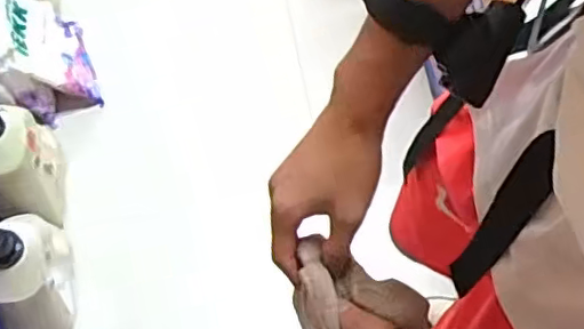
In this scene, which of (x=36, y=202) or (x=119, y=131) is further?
(x=119, y=131)

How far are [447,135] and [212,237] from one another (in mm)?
1419

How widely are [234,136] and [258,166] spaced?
0.120 meters

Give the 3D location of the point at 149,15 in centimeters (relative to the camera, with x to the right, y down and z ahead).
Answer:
(-40.3, -42.1, 189.4)

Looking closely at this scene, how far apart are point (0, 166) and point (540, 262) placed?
40.41 inches

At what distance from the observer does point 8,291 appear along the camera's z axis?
3.648ft

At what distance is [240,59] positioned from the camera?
2076mm

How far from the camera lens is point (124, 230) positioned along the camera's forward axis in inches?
73.83

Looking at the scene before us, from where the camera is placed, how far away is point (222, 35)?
81.25 inches

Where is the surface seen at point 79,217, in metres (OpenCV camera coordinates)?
(-0.576, 0.144, 1.809)

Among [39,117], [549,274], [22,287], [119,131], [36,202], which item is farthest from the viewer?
[119,131]

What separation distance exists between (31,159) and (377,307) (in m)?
0.960

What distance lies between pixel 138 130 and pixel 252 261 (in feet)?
1.694

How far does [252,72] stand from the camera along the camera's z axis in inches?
81.74

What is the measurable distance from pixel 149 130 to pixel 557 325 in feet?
5.186

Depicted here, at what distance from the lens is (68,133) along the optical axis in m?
1.769

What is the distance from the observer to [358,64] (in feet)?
1.483

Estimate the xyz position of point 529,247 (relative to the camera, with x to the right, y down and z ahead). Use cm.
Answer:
(17.0, 5.9, 47.6)

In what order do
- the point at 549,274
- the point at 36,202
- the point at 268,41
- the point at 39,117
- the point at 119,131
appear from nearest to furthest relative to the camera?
1. the point at 549,274
2. the point at 36,202
3. the point at 39,117
4. the point at 119,131
5. the point at 268,41

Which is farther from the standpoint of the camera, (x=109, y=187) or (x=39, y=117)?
(x=109, y=187)

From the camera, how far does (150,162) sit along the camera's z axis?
6.319 feet

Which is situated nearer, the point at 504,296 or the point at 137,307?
the point at 504,296

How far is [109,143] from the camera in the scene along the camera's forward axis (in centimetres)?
185.4
